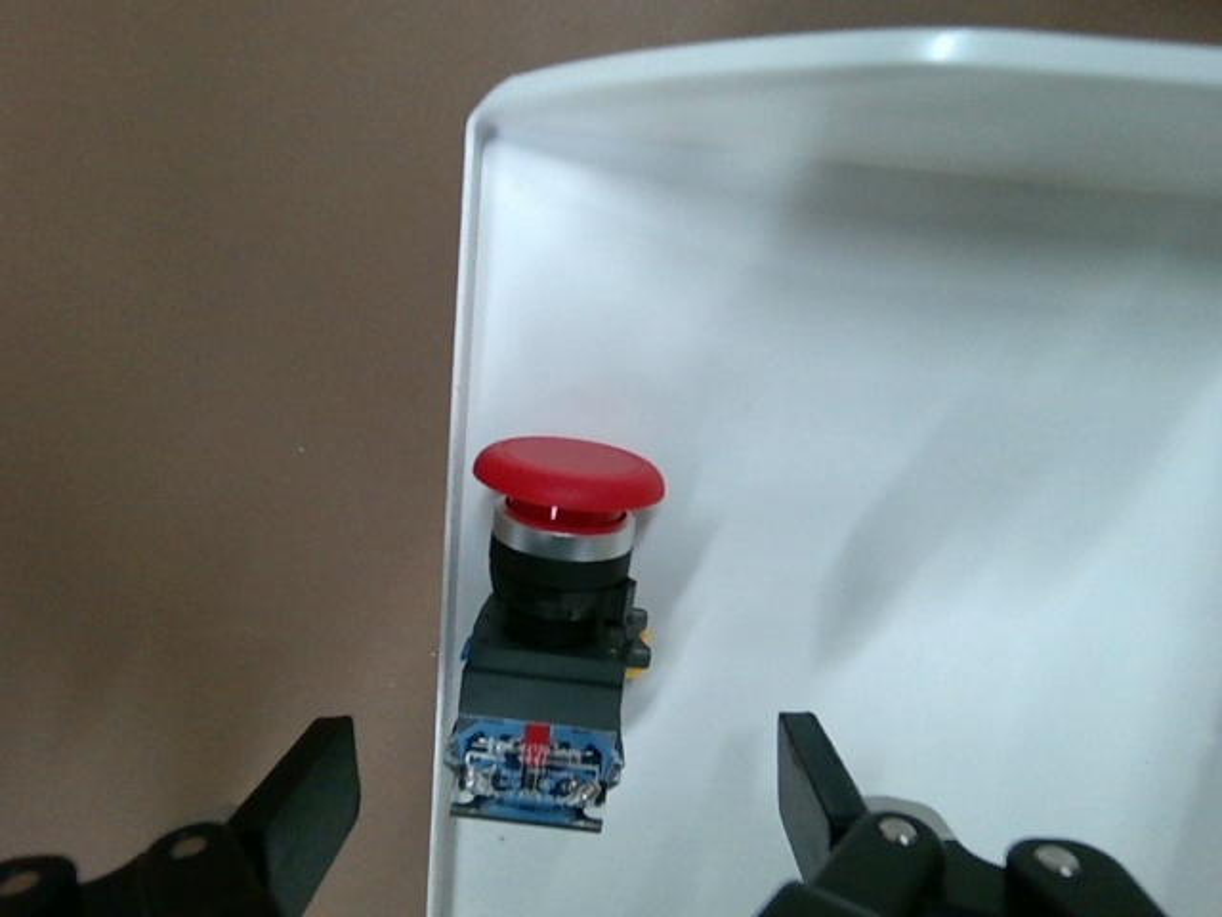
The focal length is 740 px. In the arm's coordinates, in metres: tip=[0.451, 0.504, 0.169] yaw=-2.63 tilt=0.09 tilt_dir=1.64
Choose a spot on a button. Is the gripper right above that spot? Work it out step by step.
Button: at (556, 612)
Going straight down, the gripper lands at: (589, 596)
Error right in the picture ~ -0.011 m
Error up in the picture ~ -0.004 m
Picture right, in the arm's axes = (cos(yaw), sin(yaw)) = (cos(-2.63), sin(-2.63)) = (-0.872, -0.490)
Picture up, in the arm's axes = (-sin(yaw), cos(yaw)) = (0.490, -0.872)
Move = error right * picture right + error up * picture up = -0.011 * (-0.872, -0.490) + (-0.004) * (0.490, -0.872) = (0.008, 0.009) m
Target = tip + move = (0.451, 0.504) + (0.008, 0.009) = (0.459, 0.513) m
Distance to move = sqrt(0.008**2 + 0.009**2) = 0.012 m
Lined up (within 0.02 m)? 0.012 < 0.02, so yes
